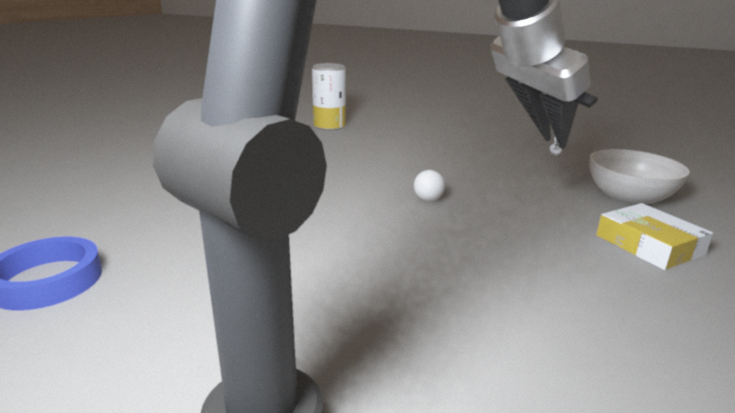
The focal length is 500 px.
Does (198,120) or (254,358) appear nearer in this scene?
(198,120)

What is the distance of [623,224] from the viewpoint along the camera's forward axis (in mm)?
571

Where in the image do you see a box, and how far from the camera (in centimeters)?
(654, 235), 54.5 centimeters

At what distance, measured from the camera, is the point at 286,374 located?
29.1 centimetres

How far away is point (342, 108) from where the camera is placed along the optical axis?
0.99m

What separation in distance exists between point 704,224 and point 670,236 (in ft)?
0.47

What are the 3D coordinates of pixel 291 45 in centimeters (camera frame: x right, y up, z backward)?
(-3.4, 7.2, -22.4)

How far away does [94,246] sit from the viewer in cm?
51.1

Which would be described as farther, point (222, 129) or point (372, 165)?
point (372, 165)

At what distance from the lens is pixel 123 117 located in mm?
1056

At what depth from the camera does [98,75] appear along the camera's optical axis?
1.47m

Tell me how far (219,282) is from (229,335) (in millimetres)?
33

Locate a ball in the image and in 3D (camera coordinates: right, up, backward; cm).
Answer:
[429, 185], at (8.2, 2.8, -66.5)

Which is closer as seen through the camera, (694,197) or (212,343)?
(212,343)

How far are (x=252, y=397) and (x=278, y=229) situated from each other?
110 millimetres

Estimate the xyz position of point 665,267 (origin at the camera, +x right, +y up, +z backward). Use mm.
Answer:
(319, -65, -534)

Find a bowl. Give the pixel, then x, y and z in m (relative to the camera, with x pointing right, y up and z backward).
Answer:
(637, 167), at (0.405, 0.058, -0.749)

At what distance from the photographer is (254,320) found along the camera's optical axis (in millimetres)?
263

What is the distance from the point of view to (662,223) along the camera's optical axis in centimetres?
57.4

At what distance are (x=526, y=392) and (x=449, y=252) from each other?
20.9 centimetres
